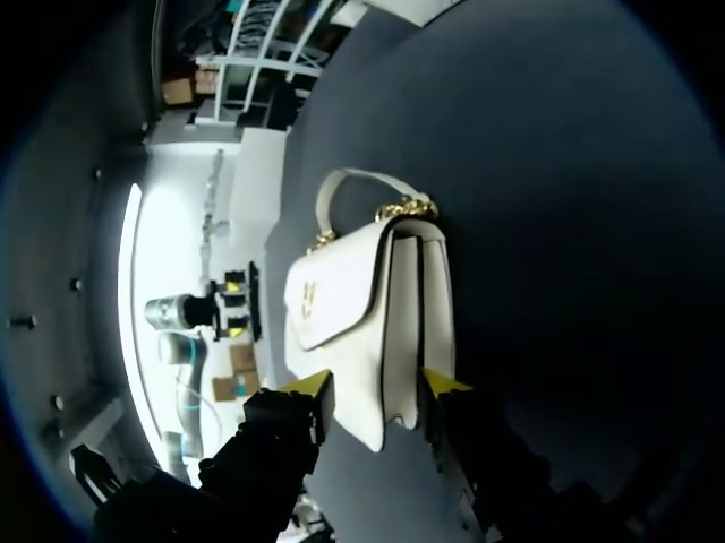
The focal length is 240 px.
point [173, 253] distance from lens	2097 mm
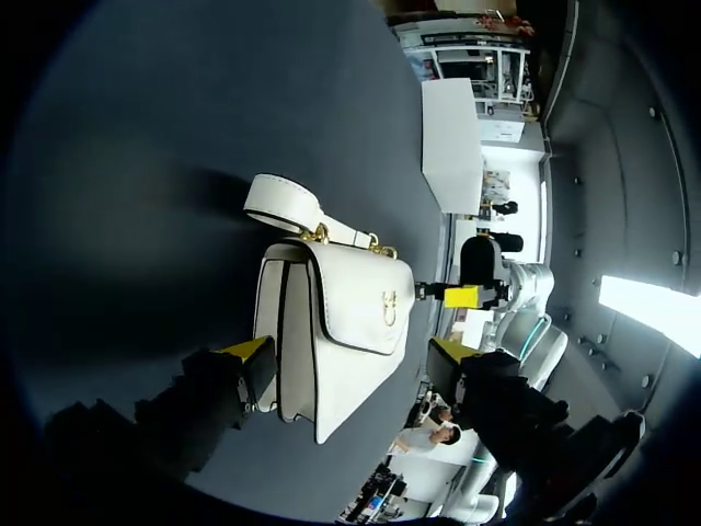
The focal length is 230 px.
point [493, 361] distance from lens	75 mm
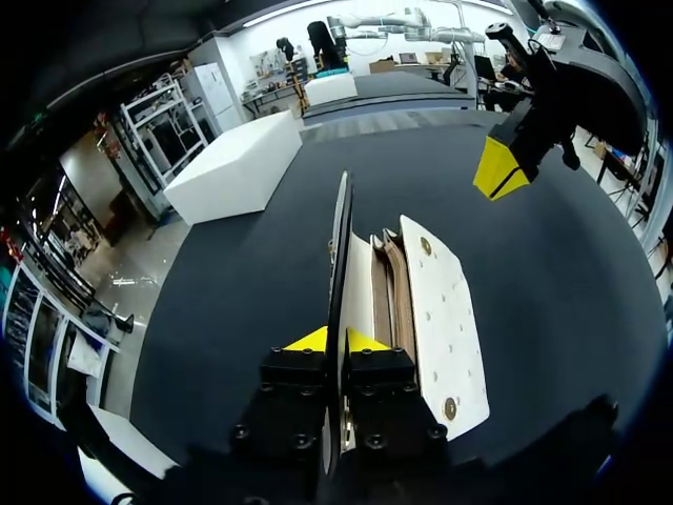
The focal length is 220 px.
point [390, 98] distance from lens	1031 mm
